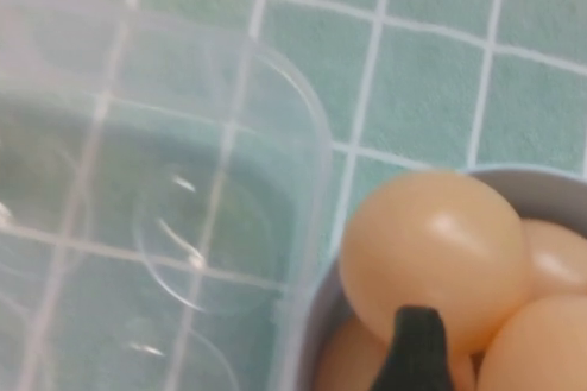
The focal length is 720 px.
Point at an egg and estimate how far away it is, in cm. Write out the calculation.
Position in the image: (434, 240)
Opposite edges: (341, 245), (528, 273)
Span in the image = sqrt((528 - 341)^2 + (273 - 245)^2) = 189 px
Physical span ≈ 4.1 cm
Depth = focal length * physical span / span in the image = 720 * 4.1 / 189 = 15.6 cm
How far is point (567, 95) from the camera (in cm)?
24.6
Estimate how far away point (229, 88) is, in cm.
23.4
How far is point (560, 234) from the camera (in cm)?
19.8
